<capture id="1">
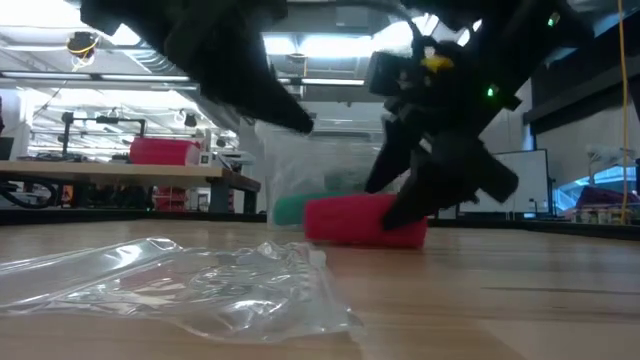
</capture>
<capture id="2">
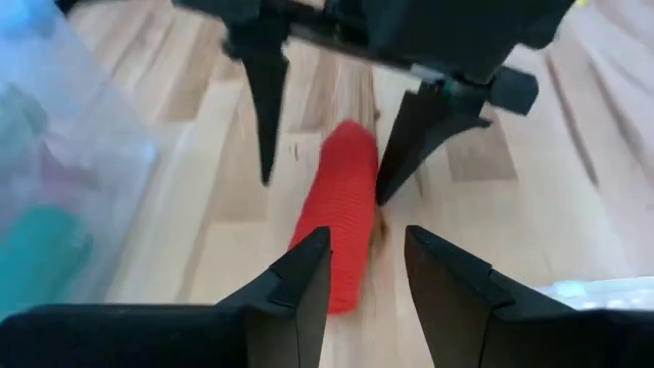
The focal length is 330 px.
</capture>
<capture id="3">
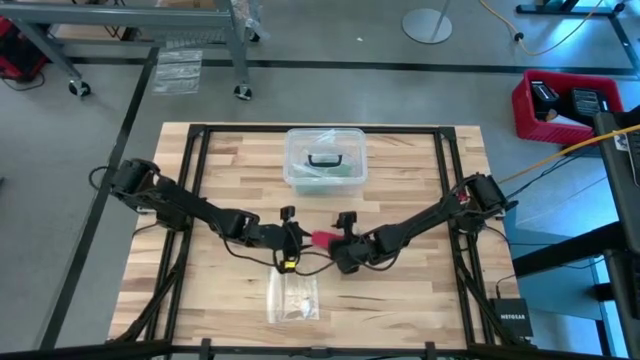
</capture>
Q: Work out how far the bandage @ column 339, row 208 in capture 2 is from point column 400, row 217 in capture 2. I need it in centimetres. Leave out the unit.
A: 5.5
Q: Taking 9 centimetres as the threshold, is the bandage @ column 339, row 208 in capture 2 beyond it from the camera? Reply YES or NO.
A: YES.
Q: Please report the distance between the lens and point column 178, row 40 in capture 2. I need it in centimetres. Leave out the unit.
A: 40.4
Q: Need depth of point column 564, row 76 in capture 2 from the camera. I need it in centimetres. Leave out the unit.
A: 27.1
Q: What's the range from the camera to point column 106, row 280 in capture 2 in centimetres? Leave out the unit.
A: 23.0
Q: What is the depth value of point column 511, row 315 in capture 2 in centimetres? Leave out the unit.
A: 5.4
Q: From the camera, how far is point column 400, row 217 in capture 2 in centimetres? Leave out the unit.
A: 22.6
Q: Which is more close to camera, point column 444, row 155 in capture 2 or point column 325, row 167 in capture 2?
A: point column 325, row 167 in capture 2
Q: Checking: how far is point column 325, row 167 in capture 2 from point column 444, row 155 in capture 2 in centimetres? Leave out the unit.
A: 9.7
